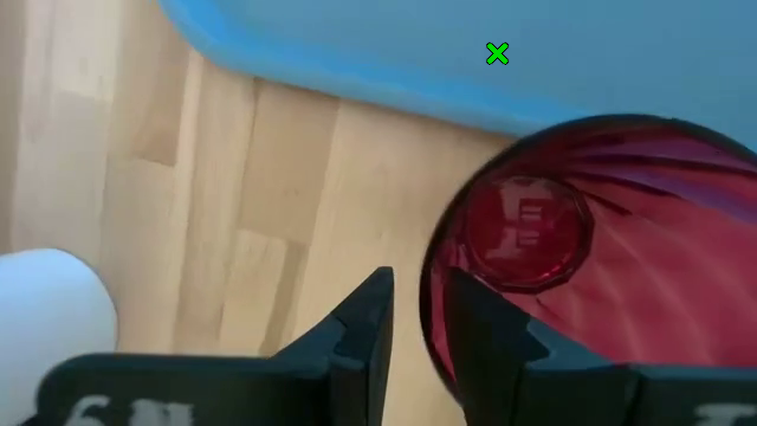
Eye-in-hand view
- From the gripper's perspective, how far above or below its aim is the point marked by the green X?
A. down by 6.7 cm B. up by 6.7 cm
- B
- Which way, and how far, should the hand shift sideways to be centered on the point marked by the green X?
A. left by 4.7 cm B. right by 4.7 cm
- B
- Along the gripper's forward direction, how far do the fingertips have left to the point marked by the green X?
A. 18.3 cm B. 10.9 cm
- B
